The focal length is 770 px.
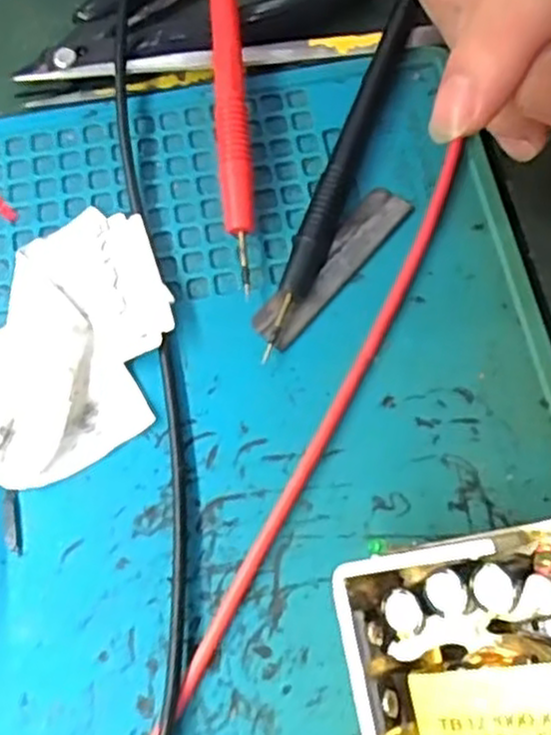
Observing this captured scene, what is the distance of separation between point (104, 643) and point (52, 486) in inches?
1.57

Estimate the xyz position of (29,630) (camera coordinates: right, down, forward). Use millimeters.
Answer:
(-60, 63, 193)

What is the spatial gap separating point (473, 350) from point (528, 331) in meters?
0.016

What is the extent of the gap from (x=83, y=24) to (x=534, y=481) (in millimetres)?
192

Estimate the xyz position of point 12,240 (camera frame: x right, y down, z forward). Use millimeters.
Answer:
(-77, -38, 219)

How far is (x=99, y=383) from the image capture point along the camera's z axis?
8.08 inches

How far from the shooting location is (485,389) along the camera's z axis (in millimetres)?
208

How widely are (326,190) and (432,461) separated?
0.079 meters

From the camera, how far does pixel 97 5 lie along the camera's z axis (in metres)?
0.234

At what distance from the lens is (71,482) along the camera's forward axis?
202 millimetres

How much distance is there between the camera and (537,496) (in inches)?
7.90

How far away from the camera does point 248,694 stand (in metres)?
0.190

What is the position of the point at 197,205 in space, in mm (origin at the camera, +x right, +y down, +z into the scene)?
(-23, -49, 223)

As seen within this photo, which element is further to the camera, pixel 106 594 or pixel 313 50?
pixel 313 50

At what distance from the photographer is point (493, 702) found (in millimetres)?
156

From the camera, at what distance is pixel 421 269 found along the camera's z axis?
21.6 centimetres

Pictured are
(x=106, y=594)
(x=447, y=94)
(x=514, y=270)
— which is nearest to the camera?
(x=447, y=94)

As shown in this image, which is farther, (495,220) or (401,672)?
(495,220)

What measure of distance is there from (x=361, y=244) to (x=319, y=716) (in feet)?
0.393

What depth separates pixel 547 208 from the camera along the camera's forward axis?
0.734 ft

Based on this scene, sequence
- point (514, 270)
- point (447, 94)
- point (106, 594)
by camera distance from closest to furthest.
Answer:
point (447, 94) < point (106, 594) < point (514, 270)

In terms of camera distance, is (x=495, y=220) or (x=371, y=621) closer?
(x=371, y=621)

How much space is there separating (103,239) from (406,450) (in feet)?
0.335
